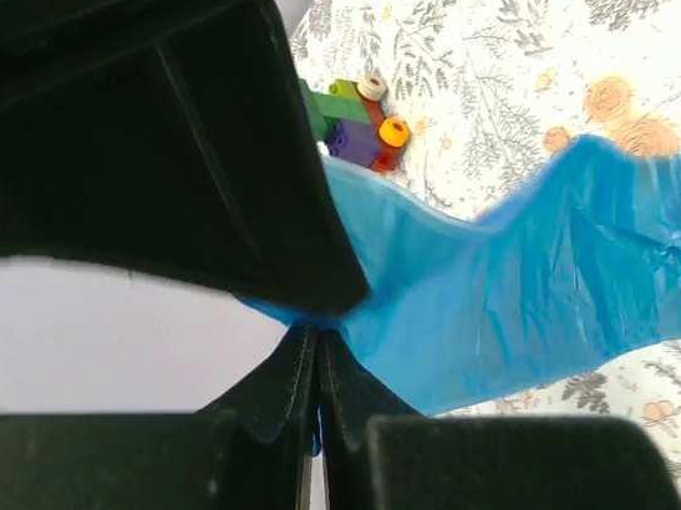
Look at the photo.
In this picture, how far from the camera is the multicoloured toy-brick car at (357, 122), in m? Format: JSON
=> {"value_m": 0.464}
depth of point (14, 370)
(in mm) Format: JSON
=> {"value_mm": 520}
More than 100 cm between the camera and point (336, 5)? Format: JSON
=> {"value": false}
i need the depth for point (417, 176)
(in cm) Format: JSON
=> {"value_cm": 46.5}
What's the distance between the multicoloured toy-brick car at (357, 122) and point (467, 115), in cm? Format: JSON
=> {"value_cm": 10.3}
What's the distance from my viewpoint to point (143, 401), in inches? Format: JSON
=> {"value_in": 22.5}
